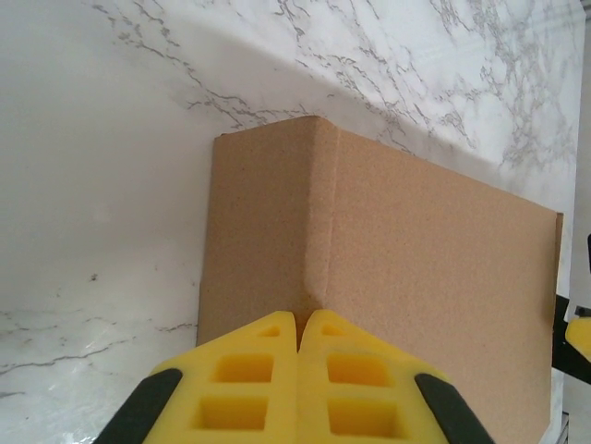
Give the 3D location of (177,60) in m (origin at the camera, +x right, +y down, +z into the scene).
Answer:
(-0.038, -0.051, 0.116)

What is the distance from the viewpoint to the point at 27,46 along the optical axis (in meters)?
0.089

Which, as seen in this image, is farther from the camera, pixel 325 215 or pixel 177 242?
pixel 177 242

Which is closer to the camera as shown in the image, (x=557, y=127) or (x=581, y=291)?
(x=557, y=127)

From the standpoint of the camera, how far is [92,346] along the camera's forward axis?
10.3cm

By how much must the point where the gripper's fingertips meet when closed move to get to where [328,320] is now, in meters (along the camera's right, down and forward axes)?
(0.007, -0.006, -0.010)

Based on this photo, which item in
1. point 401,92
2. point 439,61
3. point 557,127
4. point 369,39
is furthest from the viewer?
point 557,127

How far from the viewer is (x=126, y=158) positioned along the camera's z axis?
4.19 inches

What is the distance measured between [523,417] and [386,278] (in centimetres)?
20.1

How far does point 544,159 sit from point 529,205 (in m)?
0.282

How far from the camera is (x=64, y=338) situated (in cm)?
9.8

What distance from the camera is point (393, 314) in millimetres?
119

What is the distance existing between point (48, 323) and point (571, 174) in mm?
703

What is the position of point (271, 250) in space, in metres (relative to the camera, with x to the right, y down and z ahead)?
(-0.007, 0.008, 0.102)

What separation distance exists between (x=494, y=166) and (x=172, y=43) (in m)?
0.303

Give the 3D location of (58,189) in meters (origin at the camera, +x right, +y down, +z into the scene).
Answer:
(-0.062, -0.008, 0.095)

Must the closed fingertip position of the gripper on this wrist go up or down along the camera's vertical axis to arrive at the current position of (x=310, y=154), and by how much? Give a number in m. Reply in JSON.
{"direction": "up", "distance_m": 0.047}

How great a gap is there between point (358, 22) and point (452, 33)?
0.370 ft

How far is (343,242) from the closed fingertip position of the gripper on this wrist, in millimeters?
27

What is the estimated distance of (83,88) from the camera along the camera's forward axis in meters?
0.098

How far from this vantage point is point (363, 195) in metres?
0.106

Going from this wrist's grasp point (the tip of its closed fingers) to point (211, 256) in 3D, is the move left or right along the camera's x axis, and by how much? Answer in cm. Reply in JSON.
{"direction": "left", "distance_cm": 2.9}

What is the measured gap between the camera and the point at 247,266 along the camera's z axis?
0.109m

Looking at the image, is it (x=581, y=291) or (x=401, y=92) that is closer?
(x=401, y=92)

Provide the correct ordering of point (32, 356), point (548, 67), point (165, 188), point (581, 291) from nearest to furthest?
point (32, 356) < point (165, 188) < point (548, 67) < point (581, 291)

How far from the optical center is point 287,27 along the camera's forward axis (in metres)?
0.147
